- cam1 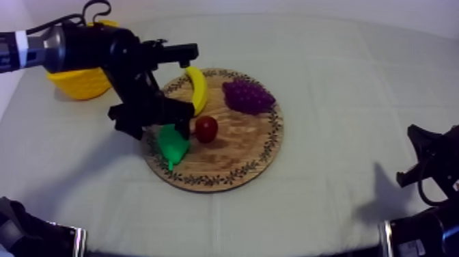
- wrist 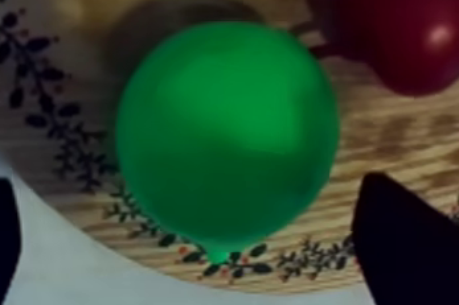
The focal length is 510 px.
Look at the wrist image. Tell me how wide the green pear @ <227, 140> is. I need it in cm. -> 7.0 centimeters
